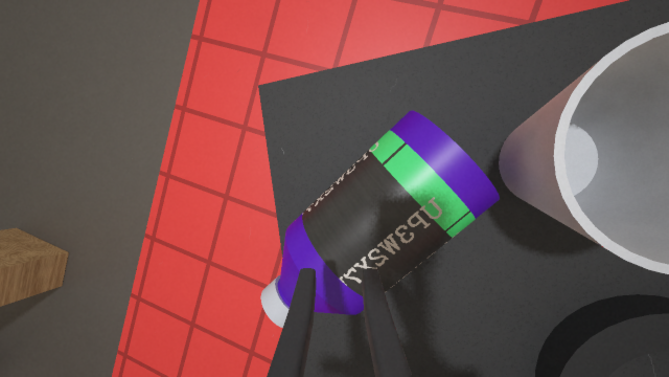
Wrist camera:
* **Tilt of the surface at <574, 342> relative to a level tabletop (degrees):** 89
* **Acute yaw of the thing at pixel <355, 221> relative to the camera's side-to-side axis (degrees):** 43
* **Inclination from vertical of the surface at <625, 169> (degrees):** 7
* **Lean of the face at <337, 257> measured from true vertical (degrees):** 88
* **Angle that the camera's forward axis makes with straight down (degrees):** 13
